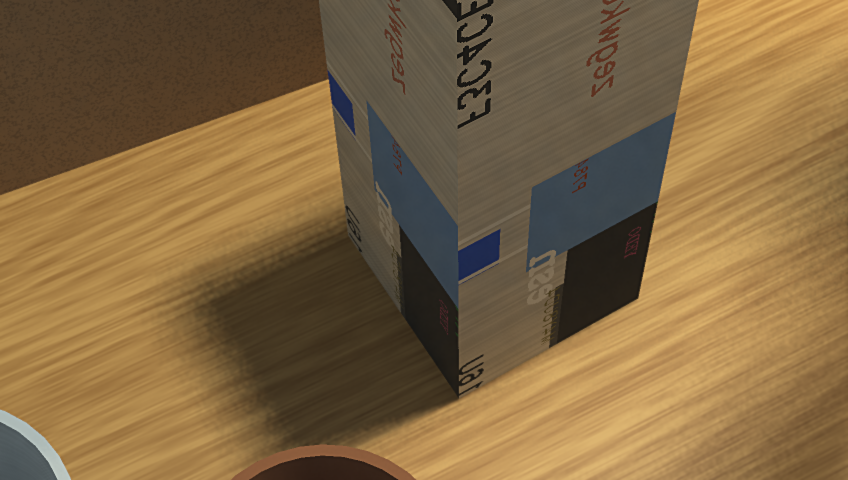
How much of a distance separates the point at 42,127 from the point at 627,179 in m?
0.203

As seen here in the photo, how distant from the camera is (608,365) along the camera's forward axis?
48.7 centimetres

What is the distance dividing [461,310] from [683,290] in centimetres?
10.2

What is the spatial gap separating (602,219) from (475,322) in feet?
0.157

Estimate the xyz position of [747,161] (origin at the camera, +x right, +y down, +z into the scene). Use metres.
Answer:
(0.113, -0.027, 0.527)

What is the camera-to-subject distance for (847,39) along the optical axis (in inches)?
21.80

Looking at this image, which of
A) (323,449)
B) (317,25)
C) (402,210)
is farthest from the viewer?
(317,25)

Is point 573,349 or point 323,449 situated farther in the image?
point 573,349

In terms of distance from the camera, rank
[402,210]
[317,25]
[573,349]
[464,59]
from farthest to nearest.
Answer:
[317,25], [573,349], [402,210], [464,59]

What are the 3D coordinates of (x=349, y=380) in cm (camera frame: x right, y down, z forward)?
(-2.4, 4.5, 48.6)

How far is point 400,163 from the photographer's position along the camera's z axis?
1.355ft

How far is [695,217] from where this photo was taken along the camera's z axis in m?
0.515

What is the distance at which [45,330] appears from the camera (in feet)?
1.634

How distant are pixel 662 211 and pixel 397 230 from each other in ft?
0.366

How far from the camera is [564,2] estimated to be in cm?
33.8

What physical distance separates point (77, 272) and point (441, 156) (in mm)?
183

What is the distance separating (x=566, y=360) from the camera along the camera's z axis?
1.601ft

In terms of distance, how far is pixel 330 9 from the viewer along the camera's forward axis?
0.404 m

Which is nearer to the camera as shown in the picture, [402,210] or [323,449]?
[323,449]

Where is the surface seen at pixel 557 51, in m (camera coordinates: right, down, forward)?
(0.031, -0.044, 0.353)

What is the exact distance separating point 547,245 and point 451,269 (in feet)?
0.102

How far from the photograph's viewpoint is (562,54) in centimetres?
35.5

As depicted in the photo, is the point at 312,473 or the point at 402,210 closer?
the point at 312,473
